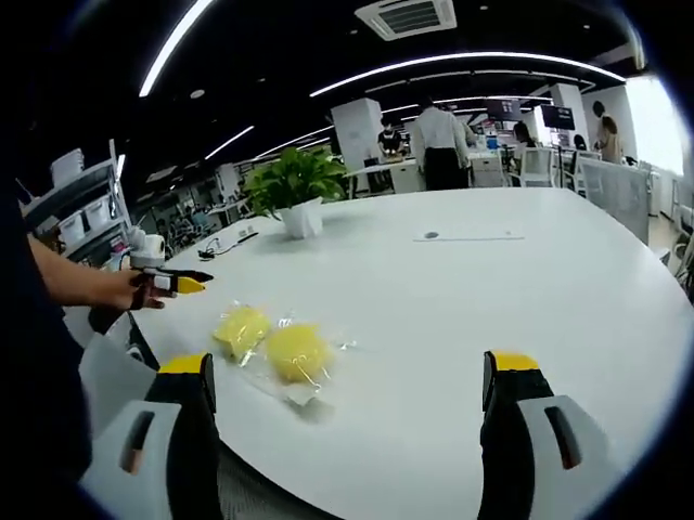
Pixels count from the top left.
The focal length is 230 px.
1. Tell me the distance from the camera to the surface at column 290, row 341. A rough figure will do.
0.3 m
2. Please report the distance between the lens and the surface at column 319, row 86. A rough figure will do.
3.5 m
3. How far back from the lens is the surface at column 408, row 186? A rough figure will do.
3.0 m
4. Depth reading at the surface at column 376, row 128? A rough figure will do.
5.0 m
